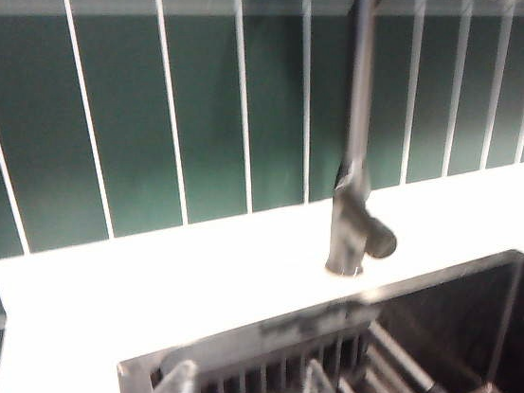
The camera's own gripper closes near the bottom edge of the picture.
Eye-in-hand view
the faucet at (361, 168) lateral displacement from the fingertips - Right by 7.9 cm
the faucet at (361, 168) approach-axis distance ahead of gripper - 35.5 cm
